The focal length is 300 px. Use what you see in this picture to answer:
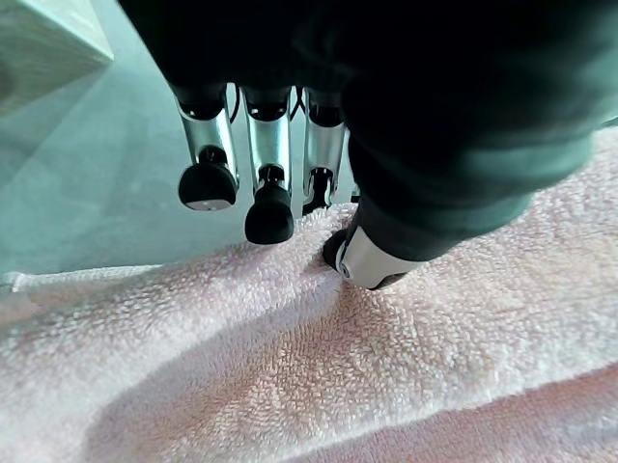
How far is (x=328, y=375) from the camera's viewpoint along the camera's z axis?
0.357ft

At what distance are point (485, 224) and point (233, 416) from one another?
0.359 ft

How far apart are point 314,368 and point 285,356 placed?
0.46 inches

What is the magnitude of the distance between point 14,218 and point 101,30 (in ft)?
0.466

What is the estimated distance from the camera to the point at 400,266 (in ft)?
0.290

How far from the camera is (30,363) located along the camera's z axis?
0.407ft

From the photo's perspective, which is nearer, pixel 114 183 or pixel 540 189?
pixel 540 189

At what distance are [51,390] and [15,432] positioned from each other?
0.021m

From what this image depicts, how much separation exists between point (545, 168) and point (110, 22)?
6.02 inches

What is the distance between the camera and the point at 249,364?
11.5 centimetres

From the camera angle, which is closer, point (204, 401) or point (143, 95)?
point (204, 401)

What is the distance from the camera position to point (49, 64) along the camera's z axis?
0.105 m

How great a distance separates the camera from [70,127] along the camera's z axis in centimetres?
16.0

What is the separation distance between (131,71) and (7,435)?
159mm

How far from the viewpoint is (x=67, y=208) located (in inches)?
7.29

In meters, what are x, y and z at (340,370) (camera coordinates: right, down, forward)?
(0.009, 0.044, 0.108)

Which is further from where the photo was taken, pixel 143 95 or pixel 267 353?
pixel 143 95

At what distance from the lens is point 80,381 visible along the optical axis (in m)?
0.124

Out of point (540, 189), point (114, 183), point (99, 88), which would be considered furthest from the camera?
point (114, 183)

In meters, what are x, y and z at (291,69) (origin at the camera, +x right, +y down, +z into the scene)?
(-0.005, -0.038, 0.065)

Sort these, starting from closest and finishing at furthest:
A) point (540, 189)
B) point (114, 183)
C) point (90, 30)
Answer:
point (540, 189), point (90, 30), point (114, 183)

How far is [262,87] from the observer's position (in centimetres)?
7.6

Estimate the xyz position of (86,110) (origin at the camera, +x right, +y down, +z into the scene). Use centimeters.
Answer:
(-11.2, -6.8, 14.8)
